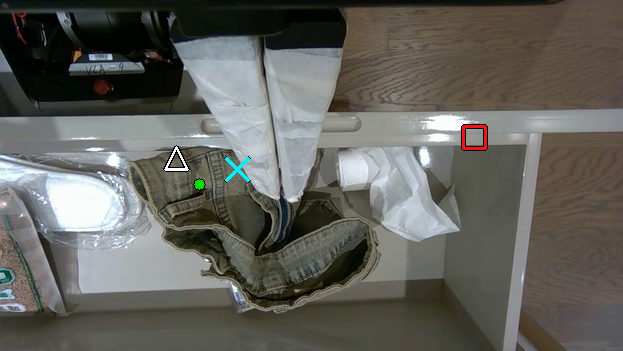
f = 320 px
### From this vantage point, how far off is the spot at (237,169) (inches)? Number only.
11.9

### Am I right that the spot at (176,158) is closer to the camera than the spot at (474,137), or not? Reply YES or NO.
YES

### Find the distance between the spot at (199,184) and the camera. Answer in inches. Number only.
11.2

